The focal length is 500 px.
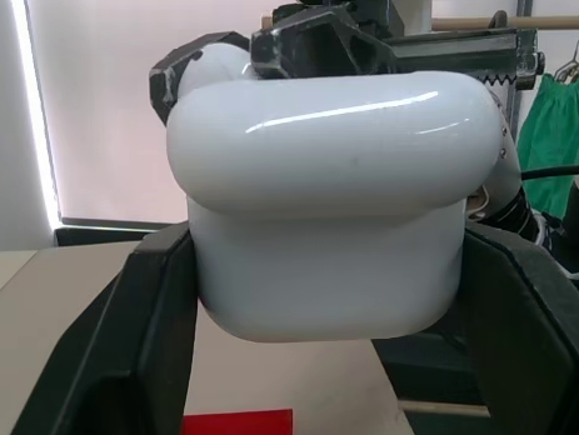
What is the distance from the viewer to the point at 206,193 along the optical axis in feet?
0.24

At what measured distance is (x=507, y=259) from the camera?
0.08 metres

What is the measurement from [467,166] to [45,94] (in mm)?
1334

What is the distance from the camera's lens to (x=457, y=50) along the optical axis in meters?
0.12

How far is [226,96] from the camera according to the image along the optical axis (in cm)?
7.3

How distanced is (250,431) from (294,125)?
0.28 m

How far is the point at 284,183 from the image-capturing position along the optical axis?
7.2 cm

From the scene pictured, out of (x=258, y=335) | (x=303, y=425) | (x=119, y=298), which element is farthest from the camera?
(x=303, y=425)

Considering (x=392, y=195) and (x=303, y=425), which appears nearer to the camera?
(x=392, y=195)

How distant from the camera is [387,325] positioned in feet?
0.30

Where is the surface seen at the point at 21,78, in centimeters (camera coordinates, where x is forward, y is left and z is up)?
(115.6, 65.0, 33.9)

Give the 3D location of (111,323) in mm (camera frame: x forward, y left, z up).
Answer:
(66, 24, -14)

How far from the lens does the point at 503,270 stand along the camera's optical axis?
0.253 ft

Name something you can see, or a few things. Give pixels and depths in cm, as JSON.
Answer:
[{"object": "white case", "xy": [334, 201], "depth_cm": 7.4}]

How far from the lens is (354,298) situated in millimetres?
89

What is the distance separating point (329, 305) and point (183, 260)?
0.03 metres

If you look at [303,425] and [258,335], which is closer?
[258,335]

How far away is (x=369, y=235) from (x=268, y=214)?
0.02 metres
